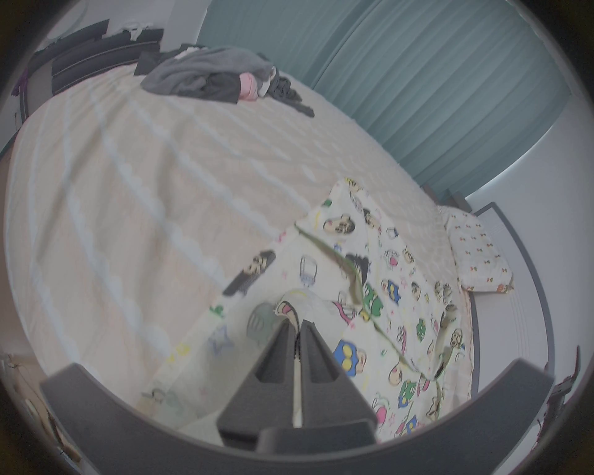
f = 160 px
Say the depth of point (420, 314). 25.8 cm
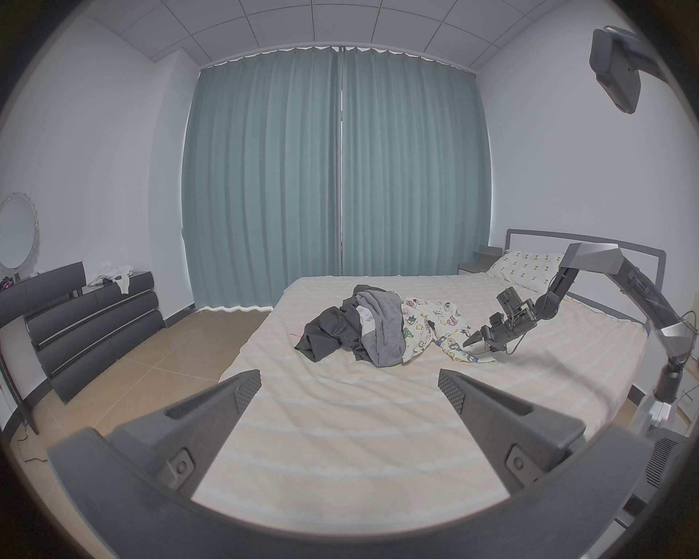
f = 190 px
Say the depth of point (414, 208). 166.7 cm
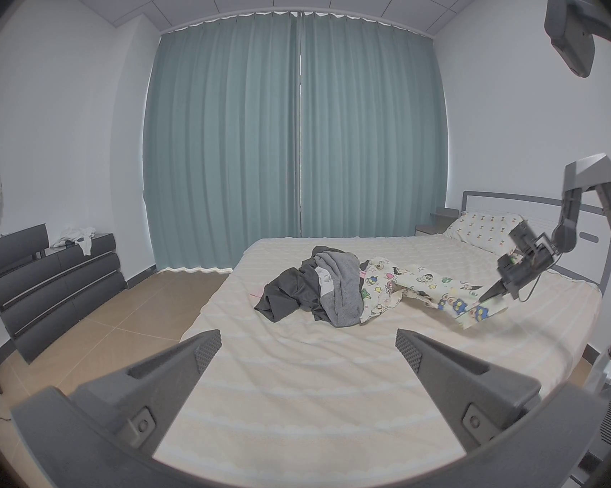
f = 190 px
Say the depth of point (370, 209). 174.6 cm
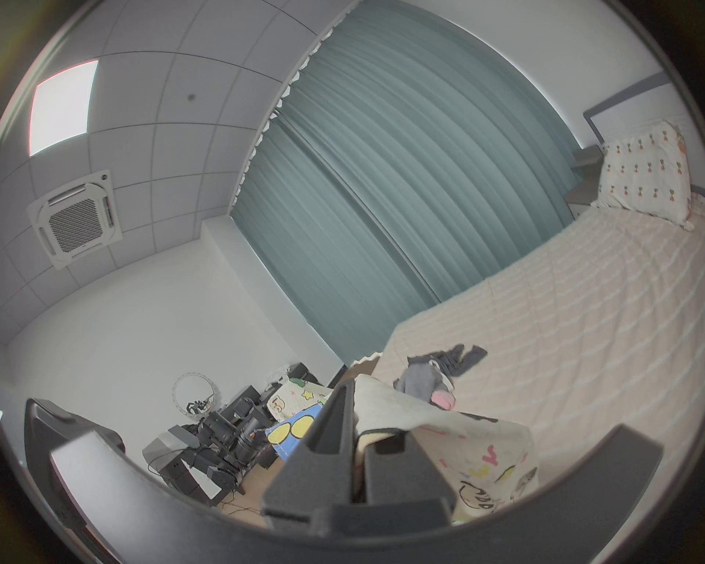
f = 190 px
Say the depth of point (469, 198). 116.0 cm
